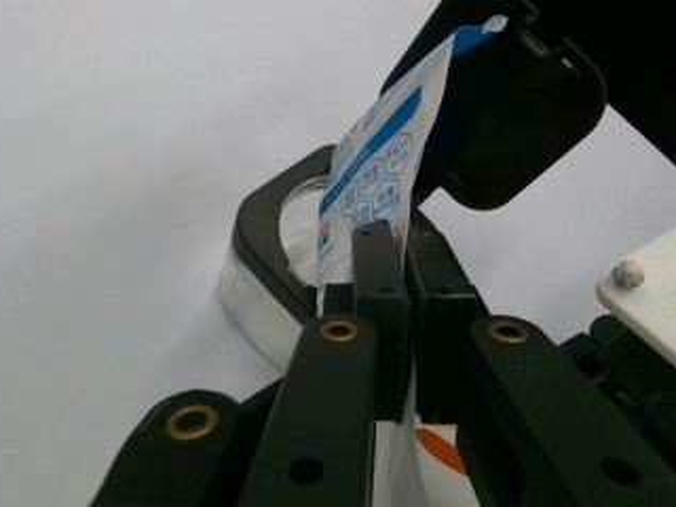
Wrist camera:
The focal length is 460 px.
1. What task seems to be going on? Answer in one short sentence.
The gripper seems to be putting a packet into, or taking it out of, a container with its lid open.
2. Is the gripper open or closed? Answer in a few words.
Mostly closed, pinching a packet.
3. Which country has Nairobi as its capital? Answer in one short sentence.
Nairobi is the capital of Kenya.
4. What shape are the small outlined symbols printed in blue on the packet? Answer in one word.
Hexagonal
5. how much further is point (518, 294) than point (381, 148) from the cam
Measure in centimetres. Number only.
17.2
